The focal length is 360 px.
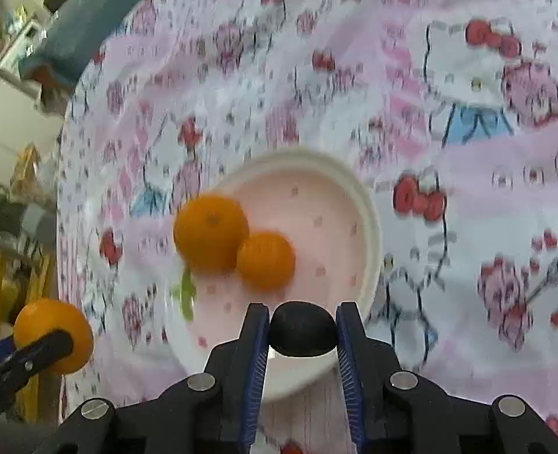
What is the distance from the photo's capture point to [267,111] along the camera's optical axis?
12.66 inches

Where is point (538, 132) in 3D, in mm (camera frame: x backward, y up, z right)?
(-183, 62, 168)

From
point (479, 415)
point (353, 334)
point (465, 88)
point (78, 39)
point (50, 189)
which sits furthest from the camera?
point (50, 189)

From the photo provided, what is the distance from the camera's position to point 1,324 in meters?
1.28

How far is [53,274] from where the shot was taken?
1.32 meters

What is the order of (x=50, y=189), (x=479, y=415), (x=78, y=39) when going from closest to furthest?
(x=479, y=415), (x=78, y=39), (x=50, y=189)

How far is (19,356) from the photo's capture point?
0.536 feet

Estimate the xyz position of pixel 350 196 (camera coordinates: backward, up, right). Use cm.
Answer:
(-24.6, 2.1, 5.0)

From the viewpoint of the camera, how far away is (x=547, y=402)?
0.14 metres

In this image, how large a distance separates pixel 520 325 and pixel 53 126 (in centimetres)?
285.5

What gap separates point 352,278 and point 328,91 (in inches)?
6.92

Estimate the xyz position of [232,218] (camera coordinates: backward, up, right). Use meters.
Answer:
(-0.277, 0.007, -0.036)

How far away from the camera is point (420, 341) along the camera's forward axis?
0.625ft

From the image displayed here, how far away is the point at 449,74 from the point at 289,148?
0.479 ft

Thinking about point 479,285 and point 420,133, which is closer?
point 479,285

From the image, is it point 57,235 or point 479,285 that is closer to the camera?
point 479,285

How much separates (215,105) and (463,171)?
11.01 inches

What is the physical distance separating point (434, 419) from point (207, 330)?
0.24 metres

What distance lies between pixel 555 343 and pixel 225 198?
0.836ft

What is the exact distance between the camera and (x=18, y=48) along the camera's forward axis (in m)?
1.89

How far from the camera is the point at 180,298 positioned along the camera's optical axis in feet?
0.98

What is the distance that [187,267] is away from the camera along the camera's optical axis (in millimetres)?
314

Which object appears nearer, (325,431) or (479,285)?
(479,285)
